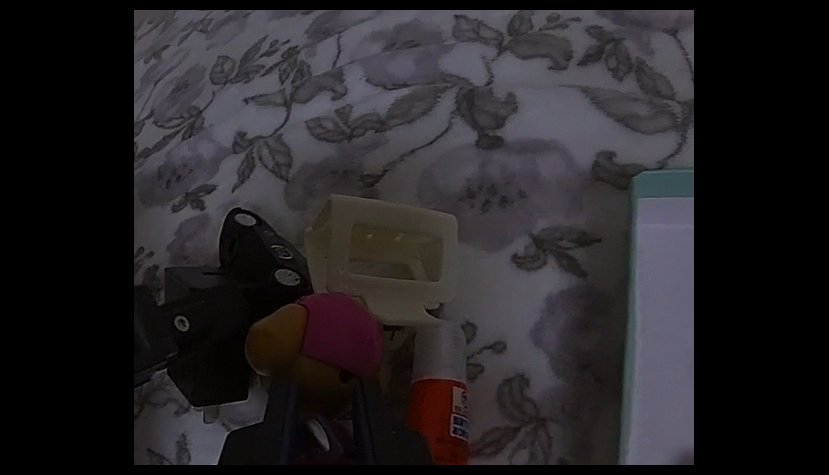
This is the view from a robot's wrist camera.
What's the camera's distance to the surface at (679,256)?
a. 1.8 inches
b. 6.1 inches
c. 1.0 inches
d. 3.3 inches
b
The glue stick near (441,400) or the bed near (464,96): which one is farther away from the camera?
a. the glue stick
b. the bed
b
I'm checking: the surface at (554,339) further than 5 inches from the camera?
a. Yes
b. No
a
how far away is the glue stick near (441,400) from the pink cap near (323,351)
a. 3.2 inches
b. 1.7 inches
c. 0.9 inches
b
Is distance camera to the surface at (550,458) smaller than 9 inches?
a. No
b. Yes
b
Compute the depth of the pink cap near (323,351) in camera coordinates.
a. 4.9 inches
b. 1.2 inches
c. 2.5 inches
a
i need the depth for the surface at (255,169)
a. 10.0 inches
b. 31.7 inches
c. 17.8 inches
a
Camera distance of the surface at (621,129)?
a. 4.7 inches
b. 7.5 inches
b
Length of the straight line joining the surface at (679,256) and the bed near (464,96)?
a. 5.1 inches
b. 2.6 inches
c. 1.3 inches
a
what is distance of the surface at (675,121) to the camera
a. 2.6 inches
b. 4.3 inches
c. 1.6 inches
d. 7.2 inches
d
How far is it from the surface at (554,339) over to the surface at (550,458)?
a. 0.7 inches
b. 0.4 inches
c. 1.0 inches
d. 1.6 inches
d
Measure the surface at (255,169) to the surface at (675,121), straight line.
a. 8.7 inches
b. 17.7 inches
a
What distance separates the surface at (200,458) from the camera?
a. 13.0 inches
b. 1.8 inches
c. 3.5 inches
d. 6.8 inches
d
